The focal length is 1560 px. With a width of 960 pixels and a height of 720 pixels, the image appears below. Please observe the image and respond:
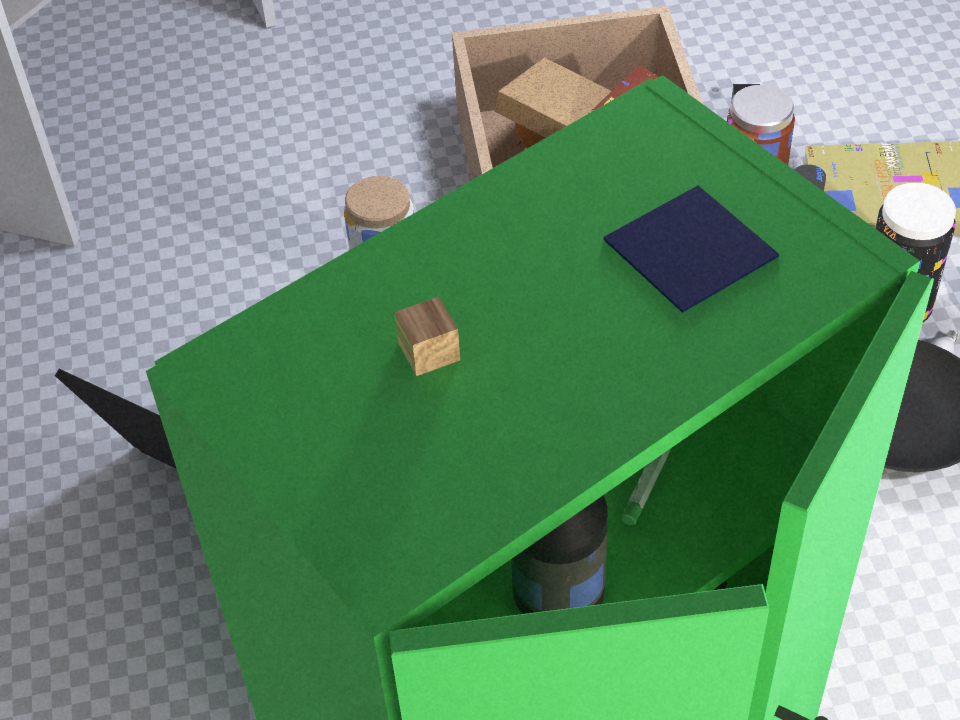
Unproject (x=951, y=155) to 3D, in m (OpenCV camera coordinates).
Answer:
(0.550, -0.238, 1.824)

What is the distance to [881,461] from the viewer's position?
102.1 centimetres

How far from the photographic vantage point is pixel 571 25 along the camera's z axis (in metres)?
1.851

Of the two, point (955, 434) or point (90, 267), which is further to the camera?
point (90, 267)

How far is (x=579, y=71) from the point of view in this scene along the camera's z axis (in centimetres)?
190.6

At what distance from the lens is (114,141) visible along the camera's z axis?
1.928 meters

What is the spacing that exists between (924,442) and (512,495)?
0.875 metres

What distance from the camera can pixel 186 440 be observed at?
2.914 feet

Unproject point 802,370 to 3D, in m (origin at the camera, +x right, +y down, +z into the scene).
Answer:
(0.215, 0.007, 1.045)

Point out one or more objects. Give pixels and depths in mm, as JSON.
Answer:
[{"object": "tile", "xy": [690, 248], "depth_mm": 924}]

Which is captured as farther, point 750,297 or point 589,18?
point 589,18

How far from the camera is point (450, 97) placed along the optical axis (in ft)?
6.419

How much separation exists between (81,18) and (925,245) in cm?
115.8

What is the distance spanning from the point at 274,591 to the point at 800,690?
0.416 meters

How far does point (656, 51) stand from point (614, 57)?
0.170 ft

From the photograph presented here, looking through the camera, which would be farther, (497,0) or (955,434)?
(497,0)

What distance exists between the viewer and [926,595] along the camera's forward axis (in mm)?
1470

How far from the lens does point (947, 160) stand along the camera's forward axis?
1819mm
